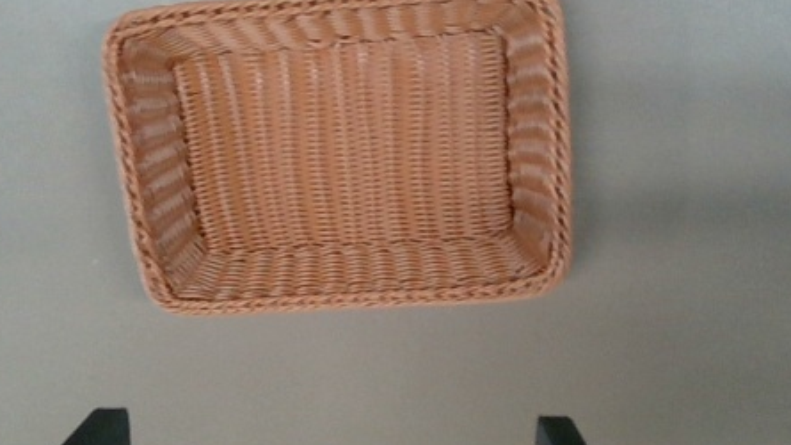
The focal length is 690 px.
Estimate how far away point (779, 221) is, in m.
0.582
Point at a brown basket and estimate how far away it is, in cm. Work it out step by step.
Pixel: (336, 4)
Edges: (119, 166), (570, 133)
Size in the image = sqrt((570 - 119)^2 + (166 - 133)^2) = 452 px
Physical size: about 34.7 cm
Distance from the camera = focal length * physical size / size in the image = 690 * 34.7 / 452 = 53.0 cm
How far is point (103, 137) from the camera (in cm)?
59.3
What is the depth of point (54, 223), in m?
0.612
